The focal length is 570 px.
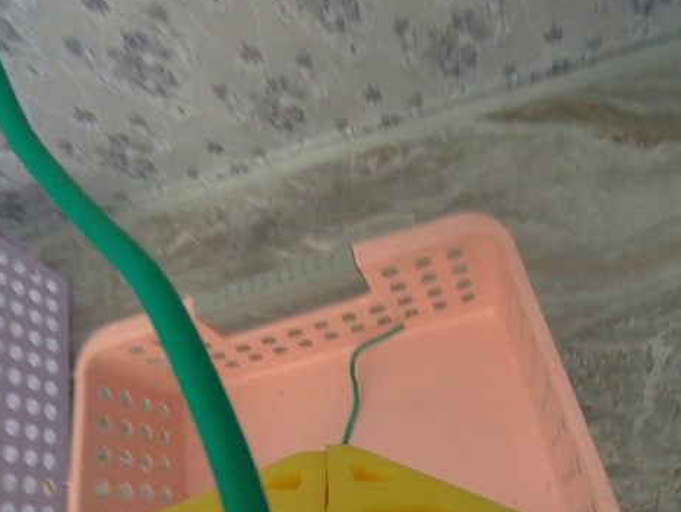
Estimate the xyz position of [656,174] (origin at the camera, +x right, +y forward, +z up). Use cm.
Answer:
(17.2, 31.4, 4.4)

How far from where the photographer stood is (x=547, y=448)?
266mm

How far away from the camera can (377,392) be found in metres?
0.30

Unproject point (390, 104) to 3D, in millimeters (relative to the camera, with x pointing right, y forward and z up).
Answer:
(33, 386, 102)

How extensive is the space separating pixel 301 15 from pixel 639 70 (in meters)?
0.20

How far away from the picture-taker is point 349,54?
1.130ft

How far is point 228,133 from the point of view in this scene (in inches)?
15.30

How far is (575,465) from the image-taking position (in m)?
0.21

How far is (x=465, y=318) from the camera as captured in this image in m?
0.30

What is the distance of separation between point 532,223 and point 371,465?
0.27 metres

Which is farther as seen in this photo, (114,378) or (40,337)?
(40,337)

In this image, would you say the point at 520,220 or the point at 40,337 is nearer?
the point at 520,220

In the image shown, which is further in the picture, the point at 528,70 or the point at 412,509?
the point at 528,70

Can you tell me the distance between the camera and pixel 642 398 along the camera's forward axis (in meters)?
0.27

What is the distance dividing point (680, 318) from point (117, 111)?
33.8 centimetres

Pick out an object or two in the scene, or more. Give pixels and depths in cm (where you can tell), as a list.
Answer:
- green cable (129, 274)
- pink basket (538, 347): 21.3 cm

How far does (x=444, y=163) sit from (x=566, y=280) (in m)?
0.10

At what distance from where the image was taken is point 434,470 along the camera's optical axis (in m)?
0.28
